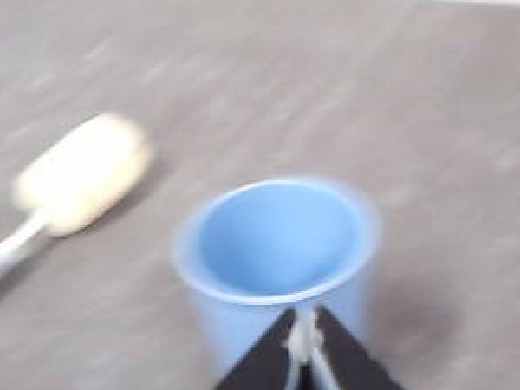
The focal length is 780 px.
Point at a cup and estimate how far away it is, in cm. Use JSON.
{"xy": [279, 243], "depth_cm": 37.7}
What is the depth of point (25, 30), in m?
0.78
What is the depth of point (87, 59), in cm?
72.3
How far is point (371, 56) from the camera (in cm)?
68.7
